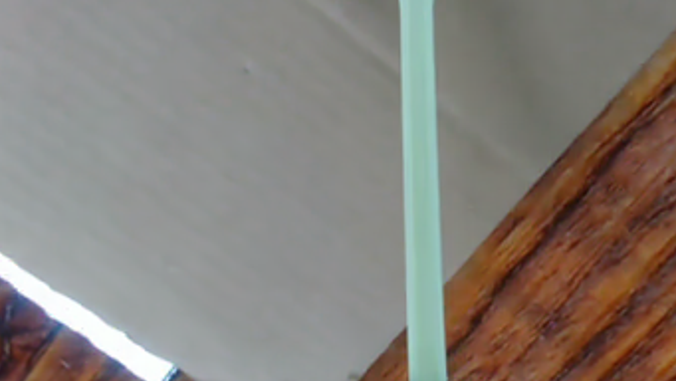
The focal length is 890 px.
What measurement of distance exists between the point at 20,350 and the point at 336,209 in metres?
0.134

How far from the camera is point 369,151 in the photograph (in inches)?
12.08

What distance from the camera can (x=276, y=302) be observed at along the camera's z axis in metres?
0.331

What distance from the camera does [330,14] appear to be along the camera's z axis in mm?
292

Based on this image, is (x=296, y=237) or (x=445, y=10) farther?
(x=296, y=237)

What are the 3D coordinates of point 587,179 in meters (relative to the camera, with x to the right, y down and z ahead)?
(0.088, -0.004, 0.307)

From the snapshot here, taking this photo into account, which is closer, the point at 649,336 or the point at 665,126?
the point at 665,126

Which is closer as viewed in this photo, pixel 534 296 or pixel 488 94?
pixel 488 94

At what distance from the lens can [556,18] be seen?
0.934 ft

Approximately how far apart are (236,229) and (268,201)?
0.016 metres

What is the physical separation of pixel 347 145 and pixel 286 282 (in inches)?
2.24

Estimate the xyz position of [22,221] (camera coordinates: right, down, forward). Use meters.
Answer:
(-0.110, 0.011, 0.330)

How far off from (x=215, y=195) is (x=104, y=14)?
0.069 m

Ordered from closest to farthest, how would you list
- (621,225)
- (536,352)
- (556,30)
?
(556,30) → (621,225) → (536,352)

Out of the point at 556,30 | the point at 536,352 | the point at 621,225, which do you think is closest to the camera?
the point at 556,30

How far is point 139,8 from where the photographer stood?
11.71 inches

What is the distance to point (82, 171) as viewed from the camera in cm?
32.0

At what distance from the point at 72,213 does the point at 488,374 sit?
0.163 meters

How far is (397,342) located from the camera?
335 millimetres

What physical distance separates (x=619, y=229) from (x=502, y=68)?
0.245 feet

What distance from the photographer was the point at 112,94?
309 millimetres

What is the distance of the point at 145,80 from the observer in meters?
0.306

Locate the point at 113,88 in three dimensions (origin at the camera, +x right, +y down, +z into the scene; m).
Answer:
(-0.074, -0.034, 0.308)
